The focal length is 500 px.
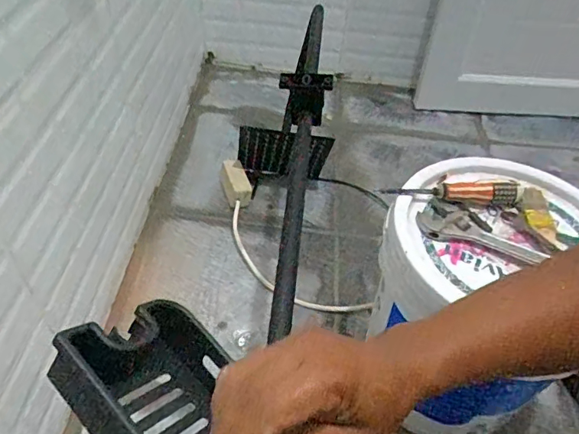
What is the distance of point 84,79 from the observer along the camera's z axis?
26.68 inches

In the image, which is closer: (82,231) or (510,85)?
(82,231)

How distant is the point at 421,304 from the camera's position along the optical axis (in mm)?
563

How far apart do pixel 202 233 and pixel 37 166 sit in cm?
44.3

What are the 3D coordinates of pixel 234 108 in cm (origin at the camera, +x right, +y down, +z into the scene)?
(-14.3, -28.1, 129.3)

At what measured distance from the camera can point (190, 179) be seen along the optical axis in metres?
1.087

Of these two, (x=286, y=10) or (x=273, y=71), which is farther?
(x=273, y=71)

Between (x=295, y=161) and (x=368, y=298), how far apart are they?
1.047ft

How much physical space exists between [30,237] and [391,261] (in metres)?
0.433

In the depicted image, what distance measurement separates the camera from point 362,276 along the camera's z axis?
38.91 inches

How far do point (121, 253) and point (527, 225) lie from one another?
25.69 inches

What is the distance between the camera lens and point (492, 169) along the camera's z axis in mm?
715

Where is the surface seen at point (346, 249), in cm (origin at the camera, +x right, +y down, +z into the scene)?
(11.8, 6.7, 102.8)

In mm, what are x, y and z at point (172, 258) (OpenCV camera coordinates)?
(-222, 79, 946)

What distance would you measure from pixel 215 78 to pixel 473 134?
2.359 ft

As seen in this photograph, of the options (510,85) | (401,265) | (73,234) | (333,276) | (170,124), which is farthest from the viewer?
(510,85)

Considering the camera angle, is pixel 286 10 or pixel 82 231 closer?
pixel 82 231

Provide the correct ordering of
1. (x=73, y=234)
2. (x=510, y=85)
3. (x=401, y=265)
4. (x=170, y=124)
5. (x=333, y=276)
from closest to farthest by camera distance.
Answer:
(x=401, y=265), (x=73, y=234), (x=333, y=276), (x=170, y=124), (x=510, y=85)

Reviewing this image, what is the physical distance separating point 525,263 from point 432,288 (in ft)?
0.494

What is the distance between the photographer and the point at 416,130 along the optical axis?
4.392 ft

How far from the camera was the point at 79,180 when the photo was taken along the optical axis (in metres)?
0.695

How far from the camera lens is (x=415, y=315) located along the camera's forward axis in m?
0.584

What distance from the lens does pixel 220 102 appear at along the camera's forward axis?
131.4 cm
